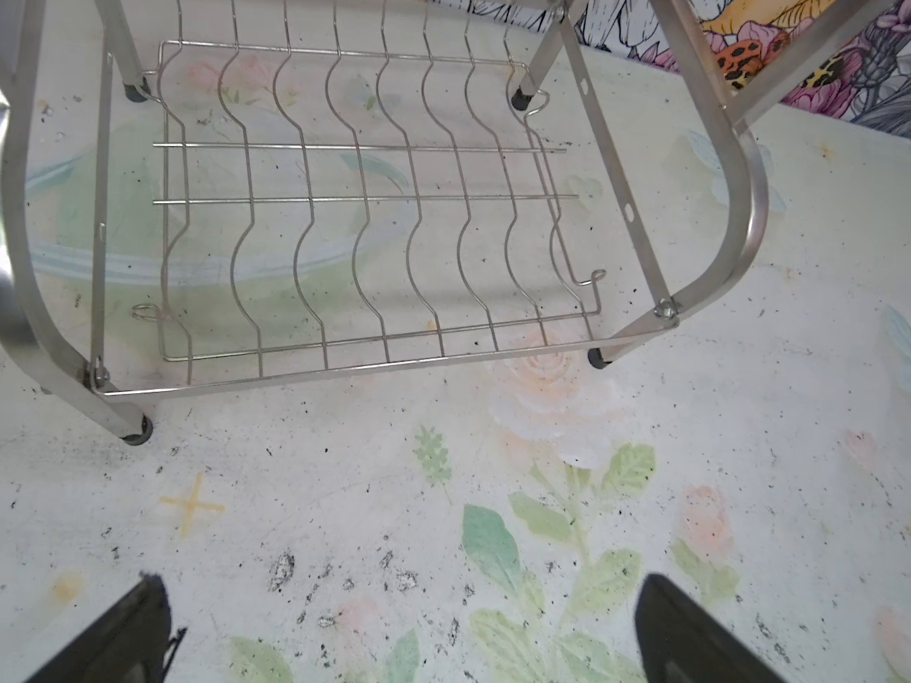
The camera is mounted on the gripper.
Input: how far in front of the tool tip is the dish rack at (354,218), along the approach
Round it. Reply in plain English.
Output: The along-axis distance from the fingertips to the dish rack works out to 28 centimetres.
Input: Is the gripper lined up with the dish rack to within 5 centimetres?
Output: yes
